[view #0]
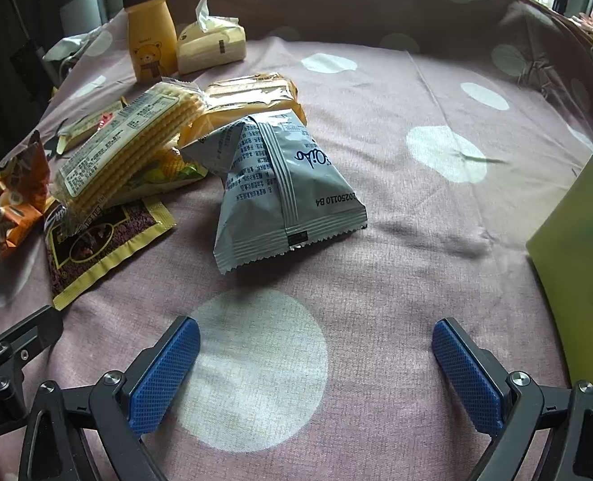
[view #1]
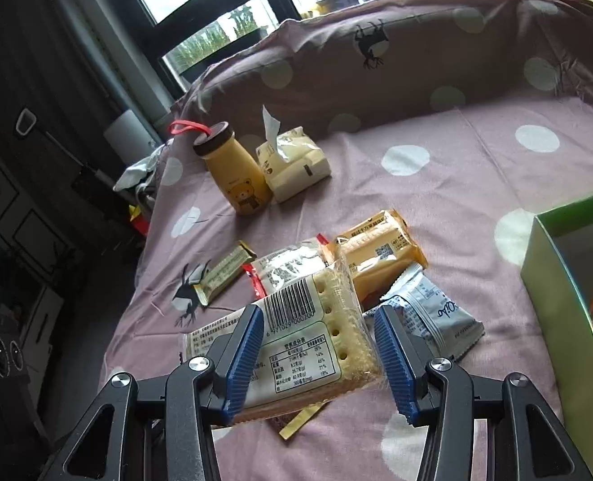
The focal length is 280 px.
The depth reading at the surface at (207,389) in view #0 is 4 inches.
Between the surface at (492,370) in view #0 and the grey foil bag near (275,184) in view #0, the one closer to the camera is the surface at (492,370) in view #0.
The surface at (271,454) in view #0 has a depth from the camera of 3 inches.
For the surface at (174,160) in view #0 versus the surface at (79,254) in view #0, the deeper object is the surface at (174,160) in view #0.
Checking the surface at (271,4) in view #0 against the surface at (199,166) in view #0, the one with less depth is the surface at (199,166) in view #0.
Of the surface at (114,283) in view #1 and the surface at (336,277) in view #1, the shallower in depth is the surface at (336,277) in view #1.
